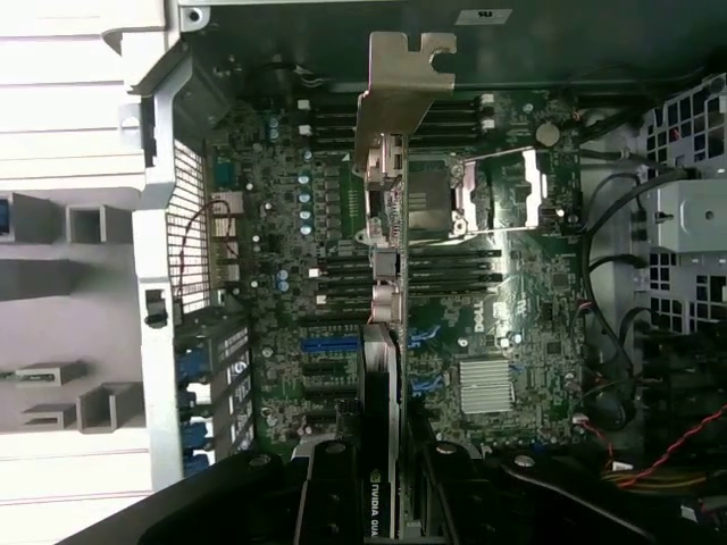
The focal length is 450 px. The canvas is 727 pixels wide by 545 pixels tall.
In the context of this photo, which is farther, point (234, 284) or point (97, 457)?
point (97, 457)

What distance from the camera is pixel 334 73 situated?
335 millimetres

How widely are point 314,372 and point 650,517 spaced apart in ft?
1.020

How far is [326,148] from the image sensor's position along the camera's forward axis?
14.41 inches

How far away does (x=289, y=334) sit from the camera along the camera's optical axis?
375 mm

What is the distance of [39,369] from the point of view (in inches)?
14.15

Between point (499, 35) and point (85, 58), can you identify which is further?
point (85, 58)

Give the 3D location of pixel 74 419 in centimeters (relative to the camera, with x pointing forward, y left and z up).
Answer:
(37.3, 24.3, -12.0)

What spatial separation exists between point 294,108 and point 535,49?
0.609ft

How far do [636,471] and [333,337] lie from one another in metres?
0.250

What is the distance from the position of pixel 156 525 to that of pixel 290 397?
1.009 feet

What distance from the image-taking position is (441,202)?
37.1cm

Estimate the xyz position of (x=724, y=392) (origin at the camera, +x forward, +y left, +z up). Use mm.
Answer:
(309, -252, -80)

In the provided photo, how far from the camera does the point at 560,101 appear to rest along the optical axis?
0.374 metres

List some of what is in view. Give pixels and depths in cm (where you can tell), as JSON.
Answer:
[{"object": "motherboard", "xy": [273, 227], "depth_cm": 36.9}, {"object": "silvery end bracket", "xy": [402, 80], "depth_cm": 11.6}, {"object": "gpu", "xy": [386, 216]}]

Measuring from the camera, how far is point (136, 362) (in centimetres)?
38.6

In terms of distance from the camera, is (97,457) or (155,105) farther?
(97,457)

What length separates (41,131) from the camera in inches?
15.06
